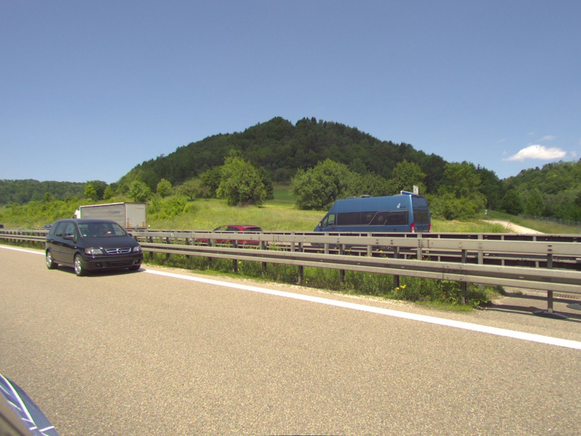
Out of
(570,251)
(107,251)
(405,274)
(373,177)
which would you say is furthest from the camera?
(373,177)

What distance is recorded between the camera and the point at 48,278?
10.2 metres

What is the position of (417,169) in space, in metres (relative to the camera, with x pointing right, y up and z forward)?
(23.25, 8.67, 65.39)

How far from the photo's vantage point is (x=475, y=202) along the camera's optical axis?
617 inches

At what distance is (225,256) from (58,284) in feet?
13.6

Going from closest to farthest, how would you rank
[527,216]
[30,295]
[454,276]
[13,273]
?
[454,276], [30,295], [13,273], [527,216]

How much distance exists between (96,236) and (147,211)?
32422mm

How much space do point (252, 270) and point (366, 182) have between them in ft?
205

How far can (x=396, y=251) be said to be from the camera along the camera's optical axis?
8.96 m

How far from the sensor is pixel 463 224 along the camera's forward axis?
14.4m

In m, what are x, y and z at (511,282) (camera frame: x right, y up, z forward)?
(3.46, -0.99, 5.53)

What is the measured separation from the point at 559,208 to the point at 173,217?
74567mm

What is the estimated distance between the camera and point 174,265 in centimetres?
1313

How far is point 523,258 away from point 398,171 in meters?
64.2

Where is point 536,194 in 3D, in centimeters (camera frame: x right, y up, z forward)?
(4828, 439, 6921)

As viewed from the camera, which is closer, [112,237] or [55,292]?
[55,292]

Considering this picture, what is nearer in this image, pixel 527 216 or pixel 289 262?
pixel 289 262

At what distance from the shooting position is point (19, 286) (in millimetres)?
9042

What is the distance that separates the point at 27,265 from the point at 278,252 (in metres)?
11.0

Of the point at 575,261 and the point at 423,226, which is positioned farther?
the point at 423,226

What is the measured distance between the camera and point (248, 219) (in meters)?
47.2

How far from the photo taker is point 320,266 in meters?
8.12

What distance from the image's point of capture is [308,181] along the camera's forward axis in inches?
2877
